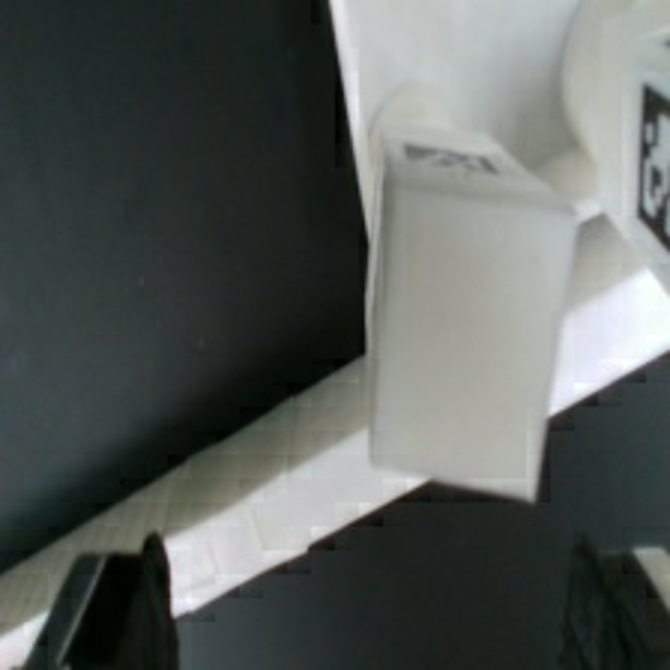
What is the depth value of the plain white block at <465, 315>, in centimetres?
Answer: 8.2 centimetres
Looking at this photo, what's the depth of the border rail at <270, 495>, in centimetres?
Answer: 17.6 centimetres
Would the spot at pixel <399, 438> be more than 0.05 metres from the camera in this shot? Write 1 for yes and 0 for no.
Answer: 1
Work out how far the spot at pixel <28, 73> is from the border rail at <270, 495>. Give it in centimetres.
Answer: 12.0 centimetres
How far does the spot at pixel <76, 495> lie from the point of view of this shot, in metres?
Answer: 0.212 metres
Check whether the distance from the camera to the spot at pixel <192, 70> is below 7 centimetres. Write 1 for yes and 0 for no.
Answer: 0
